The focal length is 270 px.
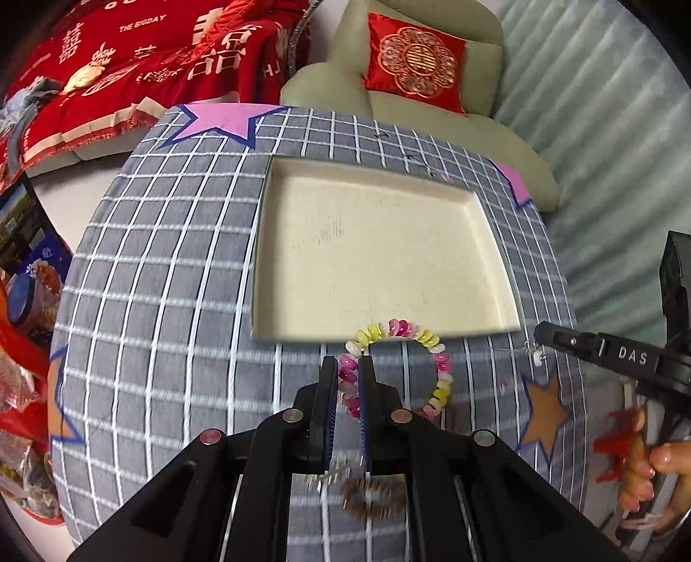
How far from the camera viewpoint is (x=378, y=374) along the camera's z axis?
0.23 m

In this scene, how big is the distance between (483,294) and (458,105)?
910mm

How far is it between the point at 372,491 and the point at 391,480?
0.065 feet

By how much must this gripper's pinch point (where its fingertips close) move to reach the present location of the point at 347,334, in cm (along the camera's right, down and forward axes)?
(-0.1, 0.0, 10.8)

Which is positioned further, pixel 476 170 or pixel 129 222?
pixel 476 170

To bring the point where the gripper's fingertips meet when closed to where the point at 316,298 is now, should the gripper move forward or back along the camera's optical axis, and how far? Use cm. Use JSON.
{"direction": "forward", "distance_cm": 11.3}

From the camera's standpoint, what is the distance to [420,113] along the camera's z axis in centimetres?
69.7

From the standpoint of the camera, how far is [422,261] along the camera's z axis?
11.56 inches

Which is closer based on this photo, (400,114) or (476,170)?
(476,170)

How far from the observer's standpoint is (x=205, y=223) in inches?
9.77

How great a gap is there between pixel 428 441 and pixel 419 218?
0.991 feet

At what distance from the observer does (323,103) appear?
517 millimetres

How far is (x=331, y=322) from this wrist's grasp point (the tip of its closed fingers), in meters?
0.11

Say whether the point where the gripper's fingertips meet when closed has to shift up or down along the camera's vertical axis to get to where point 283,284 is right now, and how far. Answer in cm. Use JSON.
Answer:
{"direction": "up", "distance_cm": 4.5}

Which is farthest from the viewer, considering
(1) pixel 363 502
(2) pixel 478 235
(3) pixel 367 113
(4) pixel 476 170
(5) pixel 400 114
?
(5) pixel 400 114

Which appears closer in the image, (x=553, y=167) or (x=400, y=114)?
(x=400, y=114)

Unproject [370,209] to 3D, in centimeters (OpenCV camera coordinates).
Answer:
(2.7, -10.3, 30.6)

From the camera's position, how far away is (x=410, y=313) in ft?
0.86

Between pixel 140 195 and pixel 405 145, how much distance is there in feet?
1.34

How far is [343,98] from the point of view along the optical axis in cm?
55.0

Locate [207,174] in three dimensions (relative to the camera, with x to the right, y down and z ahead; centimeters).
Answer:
(-17.6, -15.1, 27.4)

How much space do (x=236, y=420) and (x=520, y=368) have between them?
1.054ft

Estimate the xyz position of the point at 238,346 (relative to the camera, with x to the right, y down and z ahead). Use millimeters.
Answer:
(-94, 44, 211)

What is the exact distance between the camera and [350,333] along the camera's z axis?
0.785 feet

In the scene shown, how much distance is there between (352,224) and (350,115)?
0.884 feet

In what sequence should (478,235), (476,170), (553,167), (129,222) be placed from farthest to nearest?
(553,167) > (476,170) > (478,235) > (129,222)

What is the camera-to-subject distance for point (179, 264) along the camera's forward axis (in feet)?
0.73
